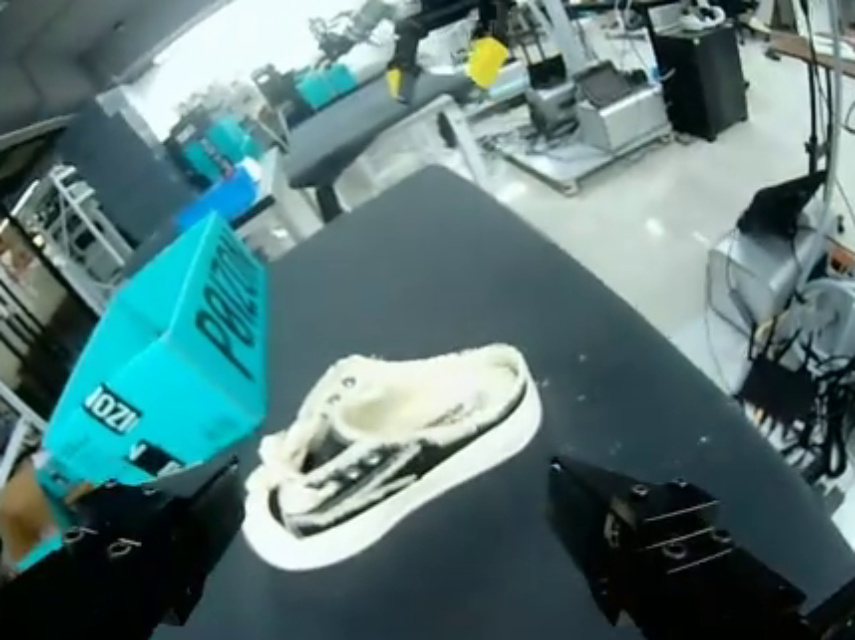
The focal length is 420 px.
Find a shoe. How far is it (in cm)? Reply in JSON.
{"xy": [387, 435], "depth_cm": 24.3}
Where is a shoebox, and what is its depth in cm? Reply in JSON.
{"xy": [166, 387], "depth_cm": 39.6}
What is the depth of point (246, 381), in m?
0.472
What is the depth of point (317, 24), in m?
2.376
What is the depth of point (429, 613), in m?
0.234
